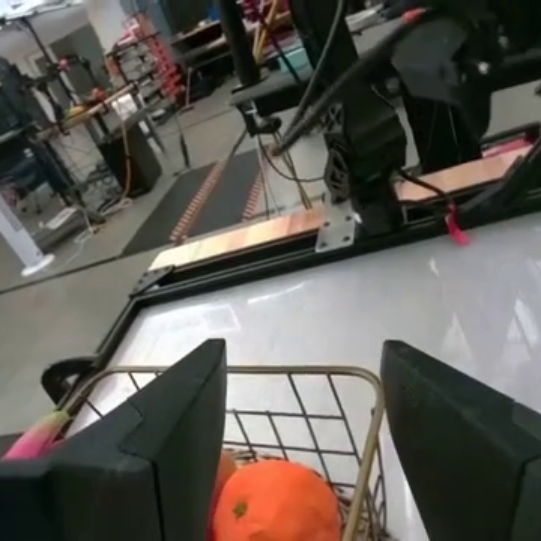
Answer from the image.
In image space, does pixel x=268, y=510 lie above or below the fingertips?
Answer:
In the image, pixel x=268, y=510 is below the fingertips.
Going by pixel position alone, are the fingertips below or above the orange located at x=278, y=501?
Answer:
The fingertips appear above the orange located at x=278, y=501 in the shot.
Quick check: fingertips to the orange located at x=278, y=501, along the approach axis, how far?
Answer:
About 11.1 cm.
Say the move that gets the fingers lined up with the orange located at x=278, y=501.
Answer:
Move 0.1 cm to the left and 15.1 cm down to align with the orange located at x=278, y=501.
